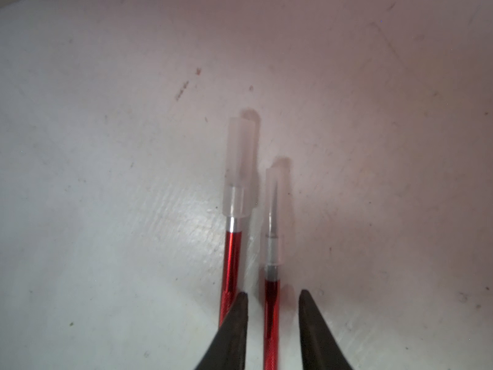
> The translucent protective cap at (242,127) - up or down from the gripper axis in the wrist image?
up
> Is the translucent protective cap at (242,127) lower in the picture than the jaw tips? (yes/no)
no
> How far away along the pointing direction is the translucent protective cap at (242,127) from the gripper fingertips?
4 centimetres
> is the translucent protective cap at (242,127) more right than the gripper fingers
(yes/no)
no
